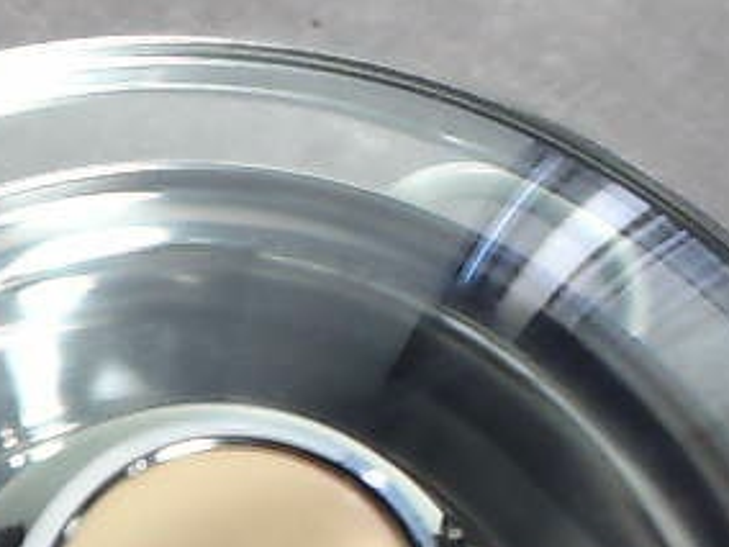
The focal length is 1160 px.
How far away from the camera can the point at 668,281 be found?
184 mm

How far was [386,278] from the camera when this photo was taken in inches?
7.48

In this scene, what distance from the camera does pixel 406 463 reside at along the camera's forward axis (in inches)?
7.34

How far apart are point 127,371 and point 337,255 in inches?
1.56

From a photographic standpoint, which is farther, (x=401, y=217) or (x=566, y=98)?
(x=566, y=98)

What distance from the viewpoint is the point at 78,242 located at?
185 mm

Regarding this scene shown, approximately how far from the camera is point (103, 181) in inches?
7.31

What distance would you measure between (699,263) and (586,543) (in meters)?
0.046

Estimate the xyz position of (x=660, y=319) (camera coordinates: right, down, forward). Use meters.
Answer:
(0.044, 0.007, 0.182)

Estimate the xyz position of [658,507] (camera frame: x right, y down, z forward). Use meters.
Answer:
(0.043, 0.035, 0.177)

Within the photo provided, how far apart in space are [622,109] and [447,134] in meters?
0.311

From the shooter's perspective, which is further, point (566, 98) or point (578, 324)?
point (566, 98)

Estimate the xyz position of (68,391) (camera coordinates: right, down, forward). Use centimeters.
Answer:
(-4.8, 1.9, 18.6)

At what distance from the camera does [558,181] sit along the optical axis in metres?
0.191

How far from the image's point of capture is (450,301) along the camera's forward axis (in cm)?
18.8

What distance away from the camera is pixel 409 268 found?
189mm

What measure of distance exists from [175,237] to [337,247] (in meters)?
0.026

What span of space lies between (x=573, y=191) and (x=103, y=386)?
82 millimetres

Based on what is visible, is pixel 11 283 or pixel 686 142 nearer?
pixel 11 283

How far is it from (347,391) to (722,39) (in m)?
0.380

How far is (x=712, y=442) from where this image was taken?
6.94 inches
